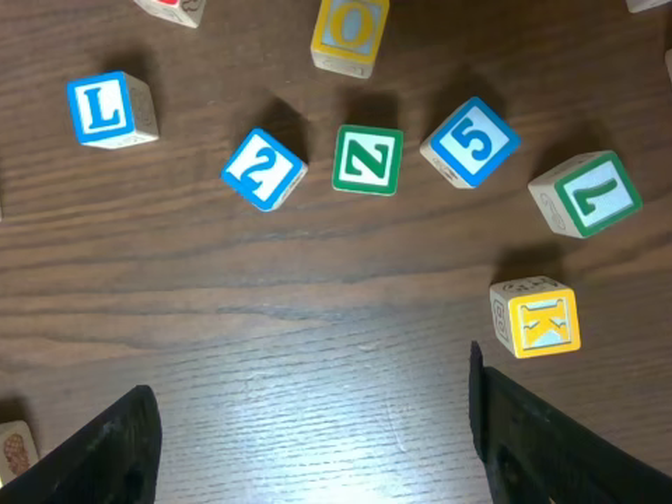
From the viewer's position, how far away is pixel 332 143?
24.0 centimetres

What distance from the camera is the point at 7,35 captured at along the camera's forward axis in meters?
0.235

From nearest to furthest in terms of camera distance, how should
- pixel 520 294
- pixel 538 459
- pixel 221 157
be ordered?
pixel 538 459 < pixel 520 294 < pixel 221 157

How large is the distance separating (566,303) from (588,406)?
0.256ft

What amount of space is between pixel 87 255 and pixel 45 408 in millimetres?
101

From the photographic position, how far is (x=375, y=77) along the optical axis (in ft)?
0.771

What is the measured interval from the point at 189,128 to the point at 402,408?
0.638ft

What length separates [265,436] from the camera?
263mm

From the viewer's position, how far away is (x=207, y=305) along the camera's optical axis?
0.253m

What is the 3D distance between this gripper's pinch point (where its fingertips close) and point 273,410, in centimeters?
17.8

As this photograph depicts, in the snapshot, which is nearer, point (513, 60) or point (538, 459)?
point (538, 459)

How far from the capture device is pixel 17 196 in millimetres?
247

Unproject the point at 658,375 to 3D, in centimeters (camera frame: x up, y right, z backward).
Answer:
(-6.6, 17.1, -25.3)

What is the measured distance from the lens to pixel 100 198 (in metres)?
0.246

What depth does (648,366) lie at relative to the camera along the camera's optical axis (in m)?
0.253

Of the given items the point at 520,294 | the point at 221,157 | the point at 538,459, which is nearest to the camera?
the point at 538,459

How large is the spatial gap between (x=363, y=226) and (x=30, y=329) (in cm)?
20.6

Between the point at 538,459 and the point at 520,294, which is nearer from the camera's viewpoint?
the point at 538,459

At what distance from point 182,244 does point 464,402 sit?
18.0cm

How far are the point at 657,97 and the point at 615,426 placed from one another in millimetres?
173

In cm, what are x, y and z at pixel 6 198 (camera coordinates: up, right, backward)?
(3.1, -19.0, -24.7)

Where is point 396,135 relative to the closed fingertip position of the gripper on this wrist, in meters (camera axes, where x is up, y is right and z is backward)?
(0.088, 0.035, -0.115)

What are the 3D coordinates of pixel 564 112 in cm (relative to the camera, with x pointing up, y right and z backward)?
(7.0, 11.5, -23.6)

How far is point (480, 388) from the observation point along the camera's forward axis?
0.304 ft

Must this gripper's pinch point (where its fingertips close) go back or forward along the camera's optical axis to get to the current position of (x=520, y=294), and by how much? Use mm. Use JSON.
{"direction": "forward", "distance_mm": 127}

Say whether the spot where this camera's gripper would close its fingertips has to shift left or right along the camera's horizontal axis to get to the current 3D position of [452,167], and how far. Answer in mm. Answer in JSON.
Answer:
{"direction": "right", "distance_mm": 60}

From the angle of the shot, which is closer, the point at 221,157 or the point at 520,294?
the point at 520,294
